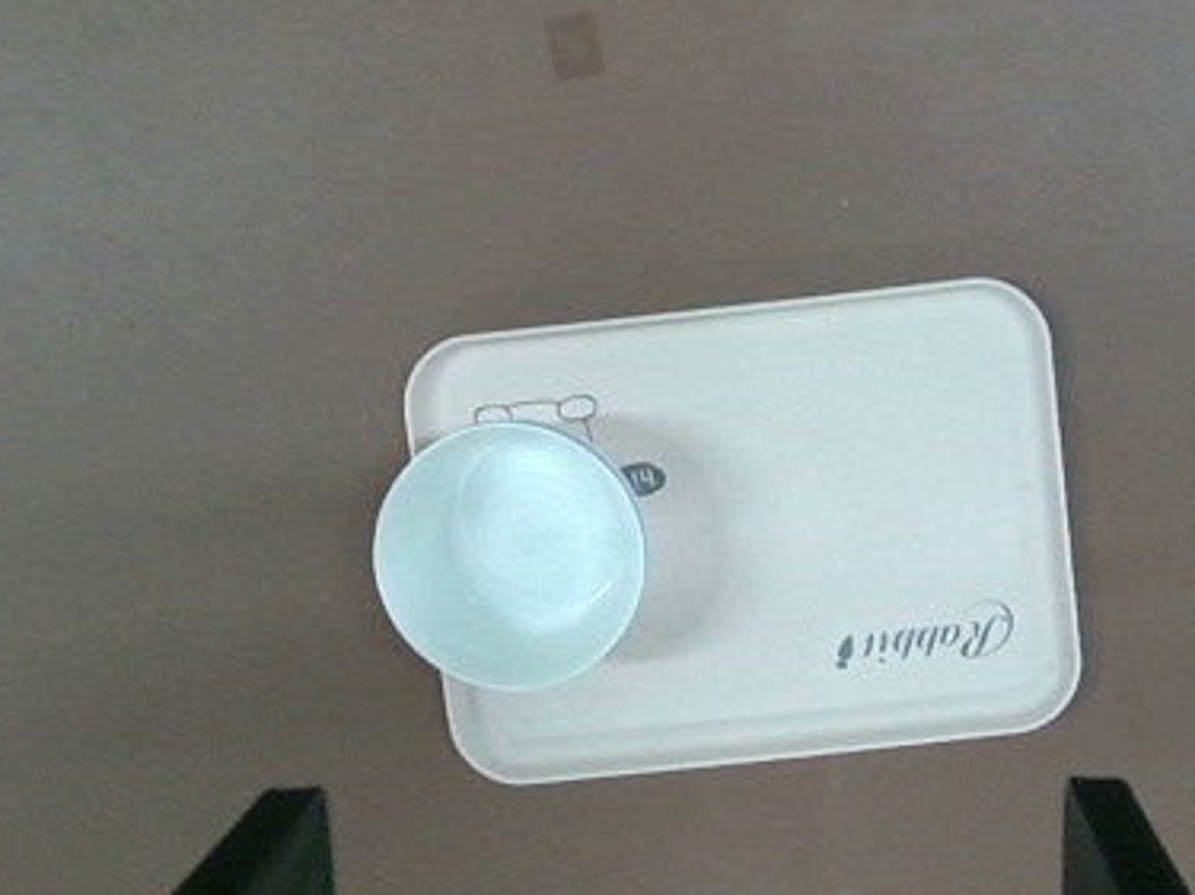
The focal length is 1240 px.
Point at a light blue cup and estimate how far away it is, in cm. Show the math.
Position in the image: (505, 530)
Edges: (374, 557), (645, 557)
Span in the image = 645 - 374 = 271 px
Physical span ≈ 11.9 cm
Depth = focal length · physical span / span in the image = 1240 · 11.9 / 271 = 54.5 cm
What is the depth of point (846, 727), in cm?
59.9
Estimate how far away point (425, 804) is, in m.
0.608
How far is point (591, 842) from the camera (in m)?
0.608
